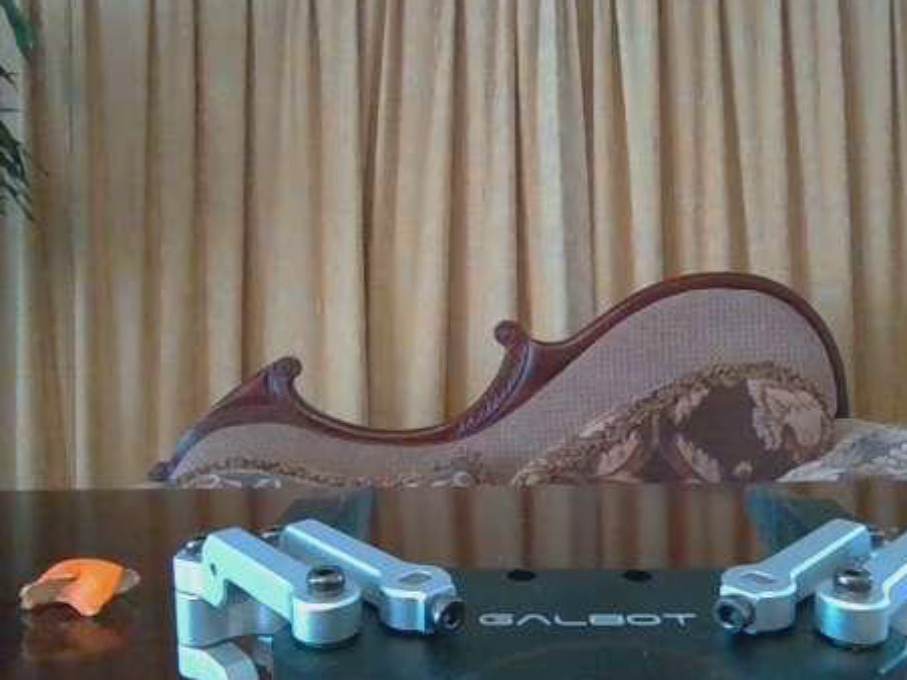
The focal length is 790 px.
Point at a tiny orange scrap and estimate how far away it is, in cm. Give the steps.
Position in the image: (79, 586)
Opposite edges: (80, 558), (80, 616)
Apparent size = 616 - 558 = 58 px
Actual size: about 3.2 cm
Distance = focal length * actual size / apparent size = 790 * 3.2 / 58 = 43.6 cm
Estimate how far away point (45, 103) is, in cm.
254.2
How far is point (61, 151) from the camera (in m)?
2.535
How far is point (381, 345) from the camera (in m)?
2.510
